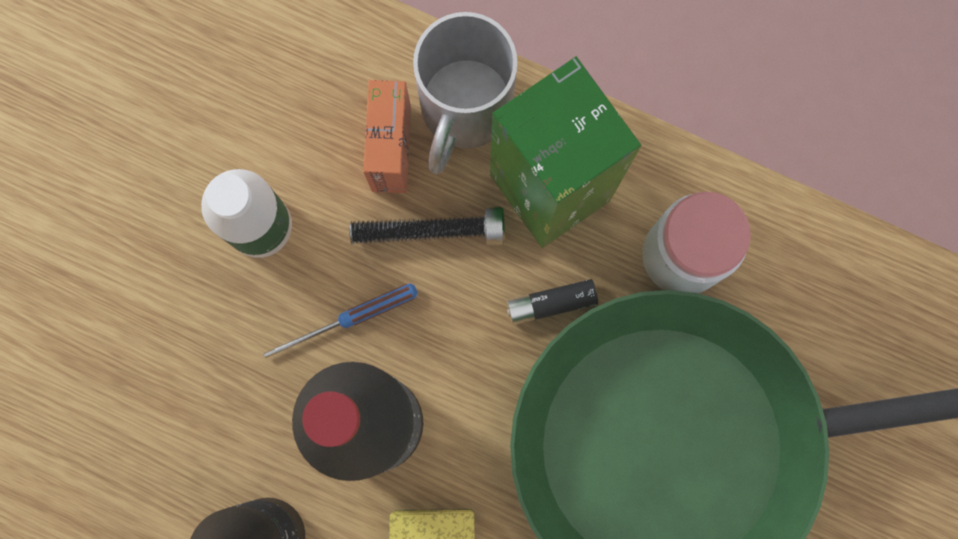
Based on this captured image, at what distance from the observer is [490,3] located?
69.91 inches

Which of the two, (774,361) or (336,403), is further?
(774,361)

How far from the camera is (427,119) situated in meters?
0.97

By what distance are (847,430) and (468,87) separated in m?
0.40

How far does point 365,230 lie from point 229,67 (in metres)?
0.18

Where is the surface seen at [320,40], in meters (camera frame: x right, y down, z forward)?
(-0.130, -0.188, 1.015)

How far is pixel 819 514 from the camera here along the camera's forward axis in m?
0.96

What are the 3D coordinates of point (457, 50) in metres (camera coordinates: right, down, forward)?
(-0.017, -0.174, 0.980)

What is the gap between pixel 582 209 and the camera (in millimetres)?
920

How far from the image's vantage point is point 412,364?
980 millimetres

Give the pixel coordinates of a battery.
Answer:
(552,302)

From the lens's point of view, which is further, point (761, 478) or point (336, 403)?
point (761, 478)

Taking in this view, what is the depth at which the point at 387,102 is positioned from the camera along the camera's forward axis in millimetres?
929

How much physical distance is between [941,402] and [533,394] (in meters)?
0.30

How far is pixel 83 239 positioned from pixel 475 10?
911 mm

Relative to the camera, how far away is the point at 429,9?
1774 mm

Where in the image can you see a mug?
(462,78)

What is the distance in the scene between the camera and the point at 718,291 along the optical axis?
38.90 inches

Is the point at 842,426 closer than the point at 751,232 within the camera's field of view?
Yes
